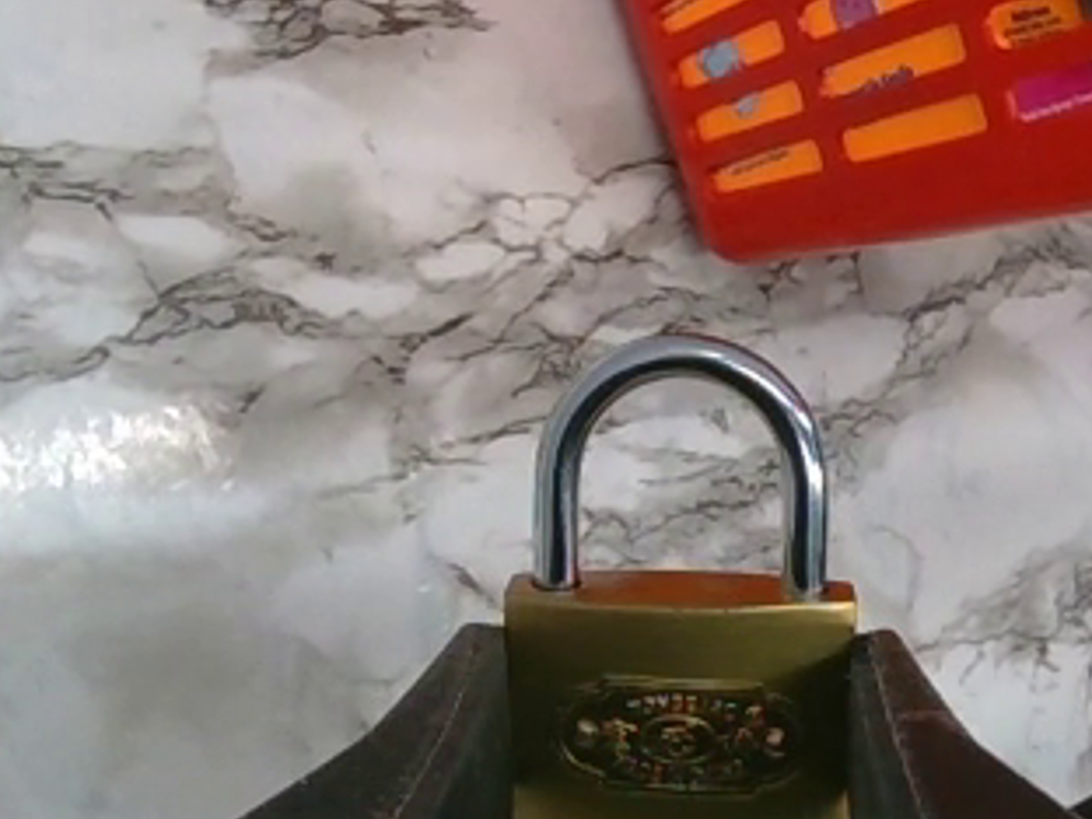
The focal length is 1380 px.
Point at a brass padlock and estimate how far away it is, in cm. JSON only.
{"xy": [680, 698], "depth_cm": 14.1}
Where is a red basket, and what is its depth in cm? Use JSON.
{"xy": [883, 64], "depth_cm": 29.8}
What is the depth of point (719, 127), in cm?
34.7
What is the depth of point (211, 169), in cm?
28.4
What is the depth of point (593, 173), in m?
0.35
